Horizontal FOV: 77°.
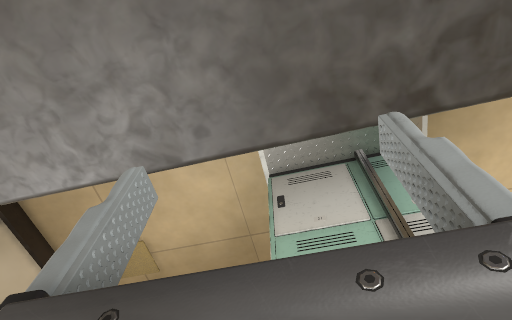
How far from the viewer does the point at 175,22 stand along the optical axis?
0.347 meters

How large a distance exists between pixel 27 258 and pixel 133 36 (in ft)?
5.083

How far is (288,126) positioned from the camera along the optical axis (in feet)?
1.330

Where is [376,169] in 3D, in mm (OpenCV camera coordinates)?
(386, 30, 1022)

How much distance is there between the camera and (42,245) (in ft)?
5.009

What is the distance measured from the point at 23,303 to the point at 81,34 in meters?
0.358

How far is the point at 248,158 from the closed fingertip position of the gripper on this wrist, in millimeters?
1169

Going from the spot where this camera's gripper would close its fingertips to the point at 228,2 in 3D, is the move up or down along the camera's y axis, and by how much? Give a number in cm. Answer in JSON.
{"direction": "up", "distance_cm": 16.6}

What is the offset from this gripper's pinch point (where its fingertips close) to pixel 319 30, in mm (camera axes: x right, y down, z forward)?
(68, -141, 197)

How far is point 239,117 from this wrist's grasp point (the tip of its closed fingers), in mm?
254

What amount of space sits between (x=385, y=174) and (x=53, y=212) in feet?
4.692

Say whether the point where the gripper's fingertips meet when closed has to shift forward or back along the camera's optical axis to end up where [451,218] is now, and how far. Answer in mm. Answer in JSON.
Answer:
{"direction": "back", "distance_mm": 65}

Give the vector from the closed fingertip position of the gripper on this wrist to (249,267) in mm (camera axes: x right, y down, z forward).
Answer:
(-3, 22, -87)

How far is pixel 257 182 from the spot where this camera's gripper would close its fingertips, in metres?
1.230

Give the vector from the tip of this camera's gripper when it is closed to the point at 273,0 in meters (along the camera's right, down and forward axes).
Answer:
(0.016, -0.167, 0.183)

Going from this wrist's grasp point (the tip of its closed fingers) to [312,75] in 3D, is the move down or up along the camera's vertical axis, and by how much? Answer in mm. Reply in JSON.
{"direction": "up", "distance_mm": 98}

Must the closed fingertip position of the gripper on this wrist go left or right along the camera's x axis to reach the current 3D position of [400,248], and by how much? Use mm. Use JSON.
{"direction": "right", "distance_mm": 25}

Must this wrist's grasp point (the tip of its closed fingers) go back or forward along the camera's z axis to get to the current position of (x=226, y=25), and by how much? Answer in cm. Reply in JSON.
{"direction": "forward", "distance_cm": 19.5}

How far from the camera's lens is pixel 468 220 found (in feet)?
0.262

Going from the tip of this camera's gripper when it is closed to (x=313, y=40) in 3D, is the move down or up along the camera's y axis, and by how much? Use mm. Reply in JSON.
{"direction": "up", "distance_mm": 132}
